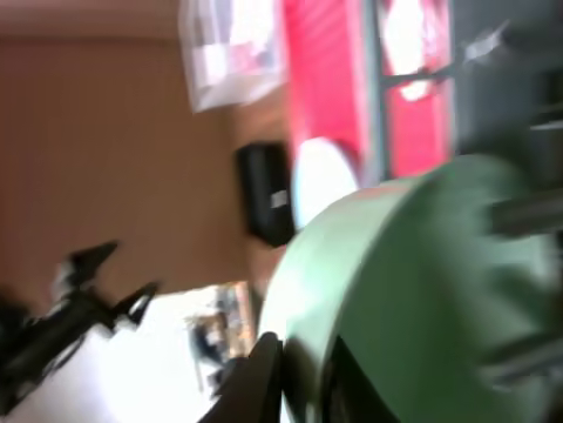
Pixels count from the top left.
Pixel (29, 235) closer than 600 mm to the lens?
no

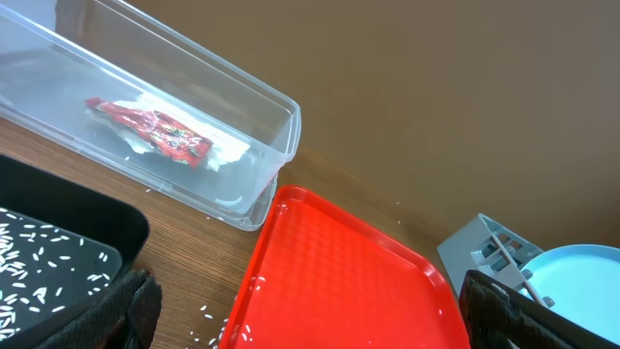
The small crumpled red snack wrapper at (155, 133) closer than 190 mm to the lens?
no

